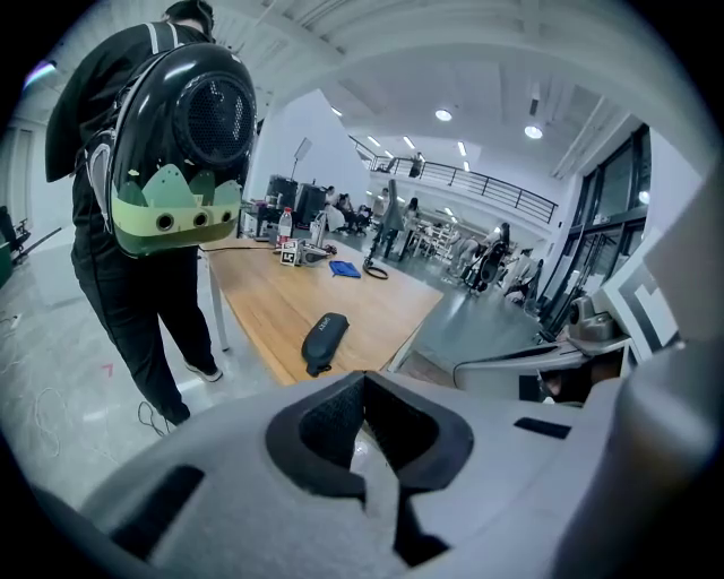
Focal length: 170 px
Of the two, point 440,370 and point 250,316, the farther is point 440,370.
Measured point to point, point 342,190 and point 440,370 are 535.5 centimeters apart.
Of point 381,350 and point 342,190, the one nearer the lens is point 381,350.
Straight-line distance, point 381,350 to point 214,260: 72.5 centimeters.
